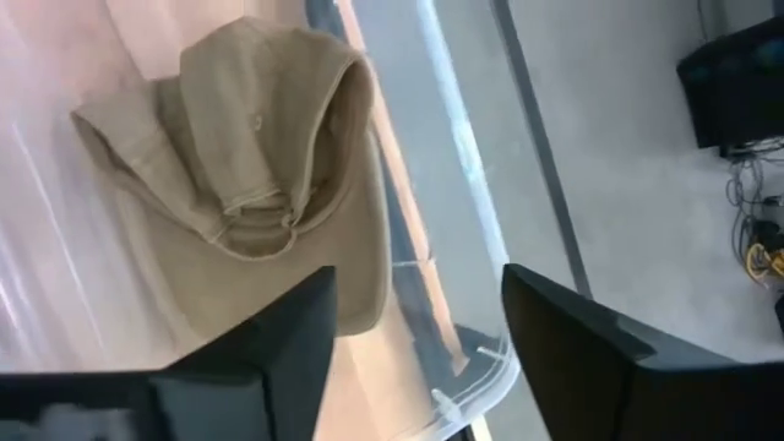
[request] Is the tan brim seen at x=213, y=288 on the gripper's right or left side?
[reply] left
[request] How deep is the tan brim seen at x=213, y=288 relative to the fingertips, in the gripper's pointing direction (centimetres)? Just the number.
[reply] 12.4
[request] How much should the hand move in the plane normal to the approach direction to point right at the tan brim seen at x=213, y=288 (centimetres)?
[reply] 12.2 to the left and 7.4 down
